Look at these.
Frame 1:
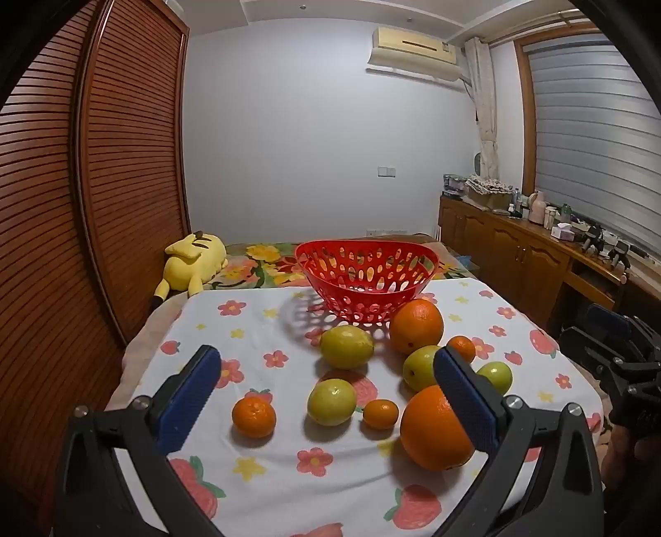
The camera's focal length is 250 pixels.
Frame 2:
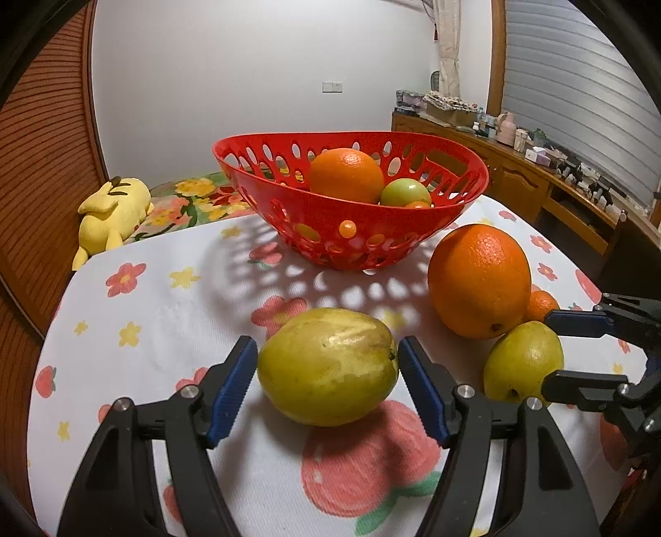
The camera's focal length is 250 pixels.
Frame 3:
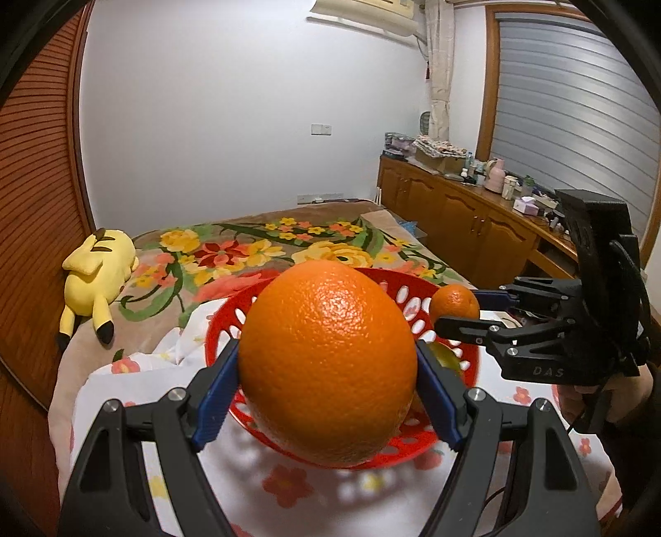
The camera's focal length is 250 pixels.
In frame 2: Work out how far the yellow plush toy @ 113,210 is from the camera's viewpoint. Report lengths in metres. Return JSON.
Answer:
{"result_m": 0.59}
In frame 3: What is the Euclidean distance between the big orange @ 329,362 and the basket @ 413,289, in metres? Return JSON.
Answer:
{"result_m": 0.24}
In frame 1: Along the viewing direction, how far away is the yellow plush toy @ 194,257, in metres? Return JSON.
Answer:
{"result_m": 0.95}
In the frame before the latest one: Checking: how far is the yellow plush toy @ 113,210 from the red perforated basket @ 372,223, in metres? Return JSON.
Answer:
{"result_m": 0.88}
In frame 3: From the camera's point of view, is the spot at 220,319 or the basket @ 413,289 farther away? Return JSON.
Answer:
{"result": "basket @ 413,289"}
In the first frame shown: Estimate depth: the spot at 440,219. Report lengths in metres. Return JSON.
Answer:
{"result_m": 2.34}
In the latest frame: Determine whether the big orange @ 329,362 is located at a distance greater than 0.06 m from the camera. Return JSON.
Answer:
{"result": true}
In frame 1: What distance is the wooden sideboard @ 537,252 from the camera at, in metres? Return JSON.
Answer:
{"result_m": 1.16}
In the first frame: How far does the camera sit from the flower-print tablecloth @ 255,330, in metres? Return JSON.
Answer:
{"result_m": 0.40}
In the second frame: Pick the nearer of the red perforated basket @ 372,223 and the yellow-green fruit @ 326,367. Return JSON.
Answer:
{"result": "yellow-green fruit"}
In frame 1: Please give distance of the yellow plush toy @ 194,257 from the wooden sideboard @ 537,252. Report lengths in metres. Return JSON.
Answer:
{"result_m": 1.85}
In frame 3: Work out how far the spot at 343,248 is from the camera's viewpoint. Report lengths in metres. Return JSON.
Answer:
{"result_m": 1.11}
